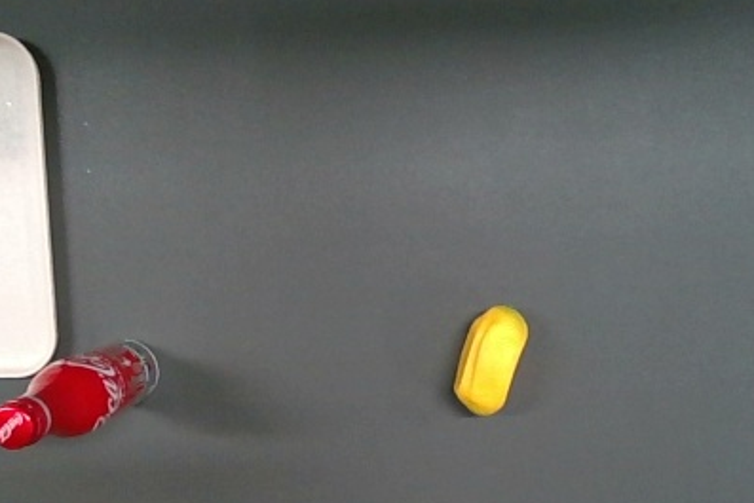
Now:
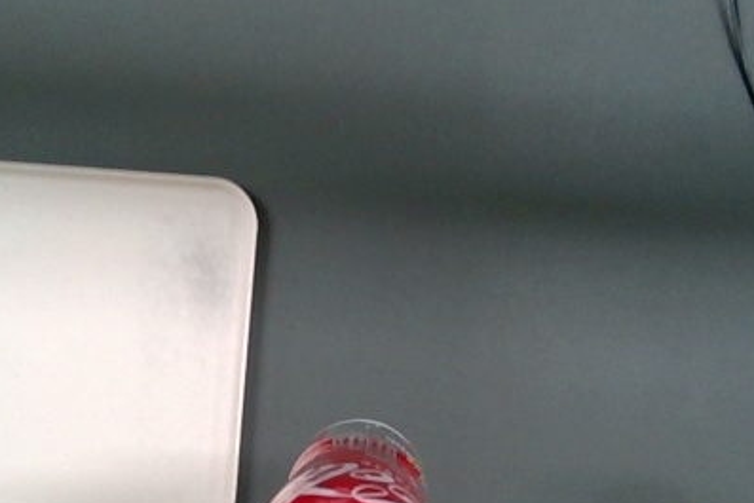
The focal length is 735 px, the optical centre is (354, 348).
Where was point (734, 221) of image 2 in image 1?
[501, 17]
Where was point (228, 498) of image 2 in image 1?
[50, 337]
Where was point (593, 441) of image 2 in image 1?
[383, 249]
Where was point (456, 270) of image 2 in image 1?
[235, 97]
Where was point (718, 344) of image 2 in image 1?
[496, 143]
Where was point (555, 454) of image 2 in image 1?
[348, 265]
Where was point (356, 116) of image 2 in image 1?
out of view
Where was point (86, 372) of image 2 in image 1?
out of view
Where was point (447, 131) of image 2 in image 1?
out of view
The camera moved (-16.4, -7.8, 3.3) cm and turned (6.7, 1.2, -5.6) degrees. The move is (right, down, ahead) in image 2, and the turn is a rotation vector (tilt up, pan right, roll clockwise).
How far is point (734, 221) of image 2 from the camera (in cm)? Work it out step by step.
Same point in image 1: (501, 17)
Lens distortion: small
Without the rotation = (501, 17) rotated by (-6.7, -1.2, 5.6) degrees = (505, 131)
Disparity in x = 505 - 734 = -229 px
Pixels from centre = 505 - 354 = 151 px
Depth = (focal length * move right - pixels from centre * move ahead) / disparity = (735 * (-16.4) - 151 * 3.3) / (-229) = (-12054 - 498.3) / (-229) = -12552.3 / (-229) = 54.8 cm
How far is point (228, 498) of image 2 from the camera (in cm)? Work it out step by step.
Same point in image 1: (50, 337)
Lens distortion: small
Without the rotation = (50, 337) rotated by (-6.7, -1.2, 5.6) degrees = (29, 393)
Disparity in x = 29 - 228 = -199 px
Pixels from centre = 29 - 354 = -325 px
Depth = (focal length * move right - pixels from centre * move ahead) / disparity = (735 * (-16.4) - (-325) * 3.3) / (-199) = (-12054 - (-1072.5)) / (-199) = -10981.5 / (-199) = 55.2 cm
